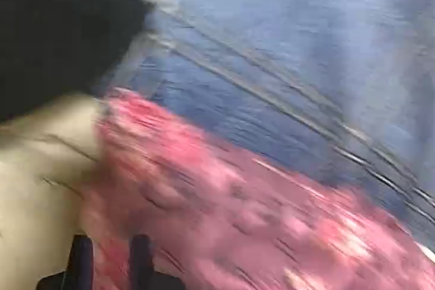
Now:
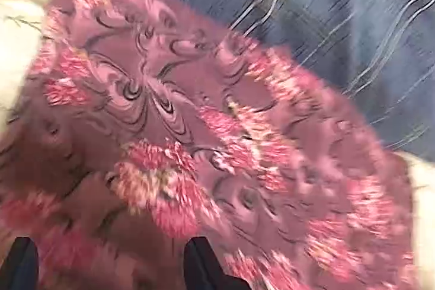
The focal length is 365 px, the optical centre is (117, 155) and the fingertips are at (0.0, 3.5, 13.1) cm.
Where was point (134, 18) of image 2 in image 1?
[192, 192]
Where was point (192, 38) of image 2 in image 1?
[260, 209]
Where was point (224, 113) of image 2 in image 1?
out of view
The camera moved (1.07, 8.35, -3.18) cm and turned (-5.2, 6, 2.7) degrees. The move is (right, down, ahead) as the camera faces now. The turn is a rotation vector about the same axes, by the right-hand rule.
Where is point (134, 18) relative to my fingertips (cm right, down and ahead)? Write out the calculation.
Match in image 1: (192, 192)
Lens distortion: small
Corrected for the turn = (192, 192) rotated by (5.2, -6, -2.7) degrees = (153, 156)
Disparity in y = 156 - 18 = 138 px
Pixels from centre = 156 - 155 = 1 px
Depth = (focal length × move down - pixels from centre × move ahead) / disparity = (365 × 8.35 - 1 × (-3.18)) / 138 = (3047.75 - (-3.18)) / 138 = 3050.93 / 138 = 22.1 cm
Right of the camera ≈ 1.1 cm
Down from the camera ≈ -8.7 cm
From the fingertips = (right, down, depth) - fingertips = (1.1, -8.7, 22.1) - (0.0, 3.5, 13.1) = (1.1, -12.2, 9.0) cm
Would closing now pinch that exact spot? no
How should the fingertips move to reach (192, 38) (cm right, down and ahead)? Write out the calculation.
Match in image 1: (260, 209)
Lens distortion: large, but it mostly cancels out here
Corrected for the turn = (260, 209) rotated by (5.2, -6, -2.7) degrees = (218, 169)
Disparity in y = 169 - 38 = 131 px
Pixels from centre = 169 - 155 = 14 px
Depth = (focal length × move down - pixels from centre × move ahead) / disparity = (365 × 8.35 - 14 × (-3.18)) / 131 = (3047.75 - (-44.52)) / 131 = 3092.27 / 131 = 23.6 cm
Right of the camera ≈ 5.1 cm
Down from the camera ≈ -8.0 cm
From the fingertips = (right, down, depth) - fingertips = (5.1, -8.0, 23.6) - (0.0, 3.5, 13.1) = (5.1, -11.5, 10.5) cm
Would closing now pinch that exact spot? no
